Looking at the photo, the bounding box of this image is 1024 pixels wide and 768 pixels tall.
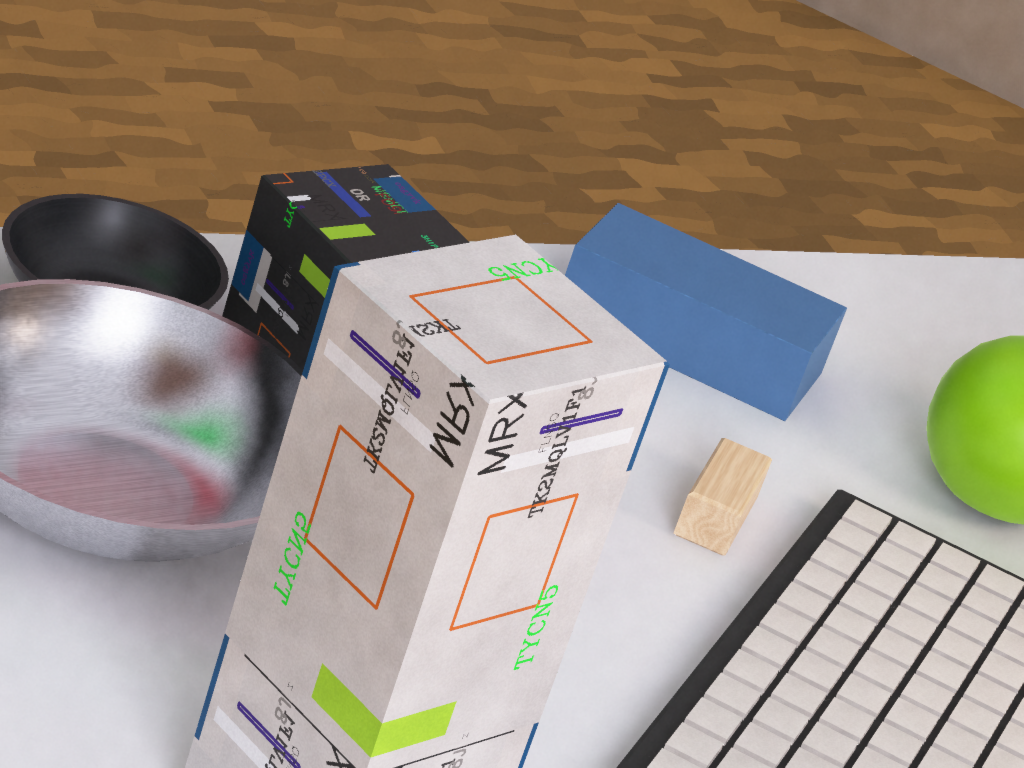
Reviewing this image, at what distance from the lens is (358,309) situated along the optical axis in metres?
0.92

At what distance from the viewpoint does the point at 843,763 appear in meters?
1.12

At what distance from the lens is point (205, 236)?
1.34 meters

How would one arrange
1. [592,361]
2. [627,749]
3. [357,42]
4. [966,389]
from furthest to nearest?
[357,42] → [966,389] → [627,749] → [592,361]

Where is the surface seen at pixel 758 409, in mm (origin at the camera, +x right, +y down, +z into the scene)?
(102, 11, 1347)

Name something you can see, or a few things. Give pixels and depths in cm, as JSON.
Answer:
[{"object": "bowl", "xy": [135, 420], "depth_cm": 119.6}]

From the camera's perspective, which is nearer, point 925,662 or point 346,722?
point 346,722

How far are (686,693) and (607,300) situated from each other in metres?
0.26

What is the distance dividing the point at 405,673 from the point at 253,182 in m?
2.11

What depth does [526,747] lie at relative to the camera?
1.01 meters

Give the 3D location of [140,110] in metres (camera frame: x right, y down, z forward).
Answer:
(-0.352, -0.259, 3.078)

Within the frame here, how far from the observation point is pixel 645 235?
4.507 feet

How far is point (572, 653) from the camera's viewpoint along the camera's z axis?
3.810 feet

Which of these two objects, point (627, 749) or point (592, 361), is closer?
point (592, 361)

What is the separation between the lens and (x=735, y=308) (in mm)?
1342

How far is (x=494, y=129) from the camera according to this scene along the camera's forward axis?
3258mm

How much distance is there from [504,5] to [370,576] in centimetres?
262.1

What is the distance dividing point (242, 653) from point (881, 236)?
2.37 metres
